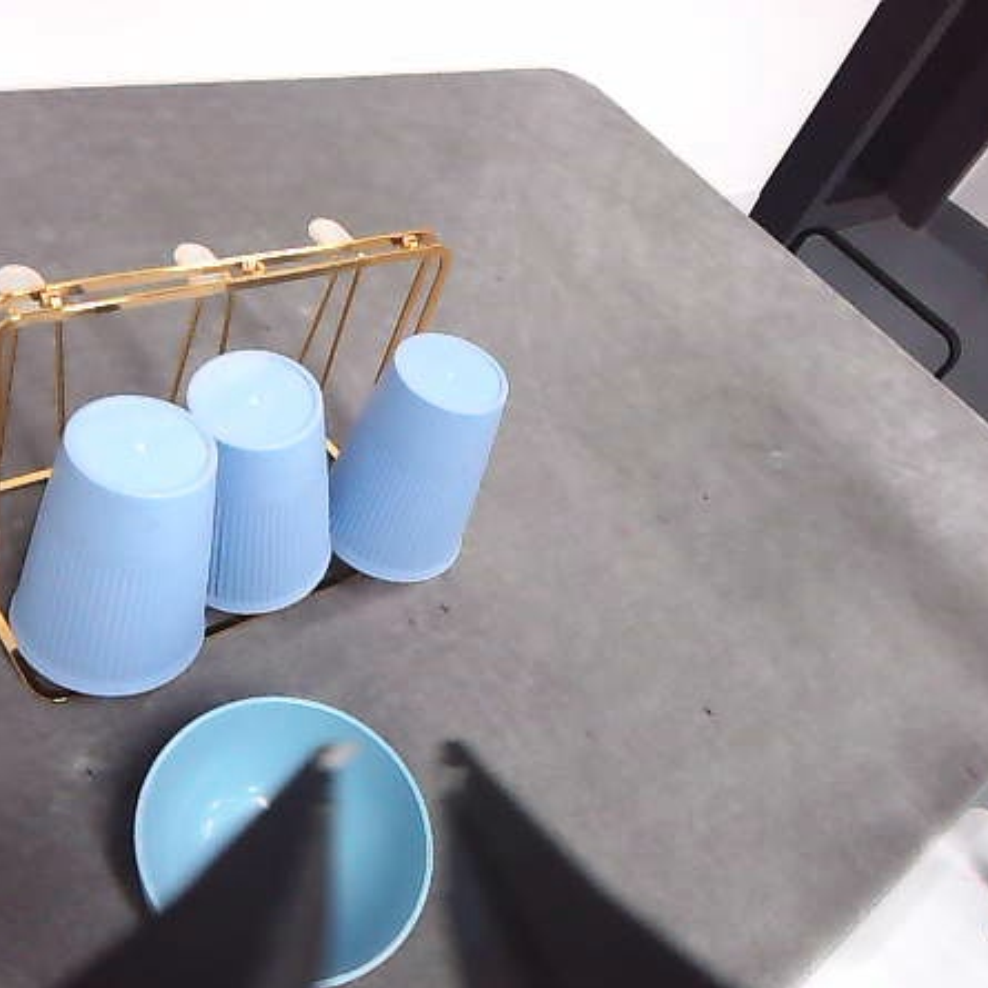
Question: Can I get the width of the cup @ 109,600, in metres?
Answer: Roughly 0.068m.

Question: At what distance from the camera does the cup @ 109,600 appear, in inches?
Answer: Roughly 15.4in from the viewpoint.

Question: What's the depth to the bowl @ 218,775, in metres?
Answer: Approximately 0.436m.

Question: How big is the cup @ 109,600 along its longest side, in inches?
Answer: close to 4.9in

